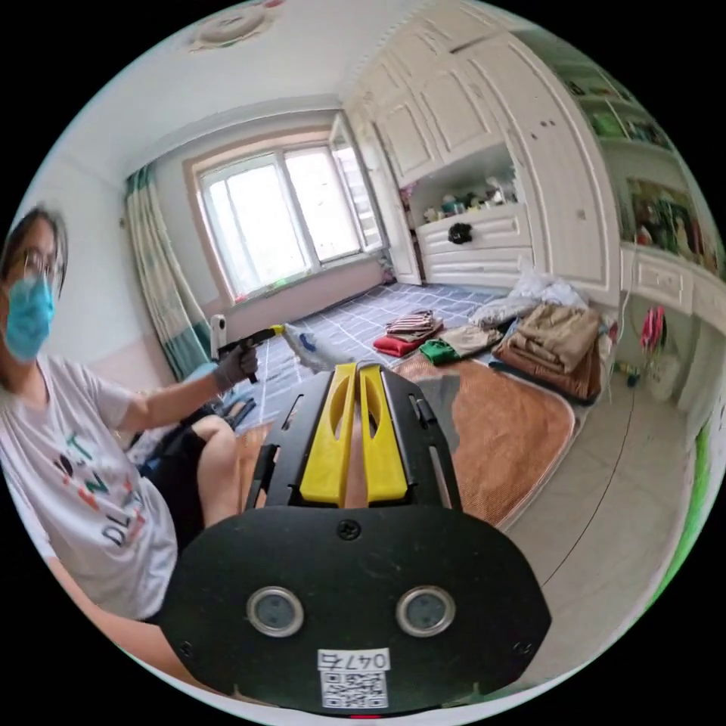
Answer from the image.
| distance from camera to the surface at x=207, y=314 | 186 centimetres |
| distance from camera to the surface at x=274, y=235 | 217 centimetres |
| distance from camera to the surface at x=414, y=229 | 172 centimetres |
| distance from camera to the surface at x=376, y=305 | 196 centimetres |
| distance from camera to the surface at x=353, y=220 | 234 centimetres |
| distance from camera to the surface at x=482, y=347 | 82 centimetres |
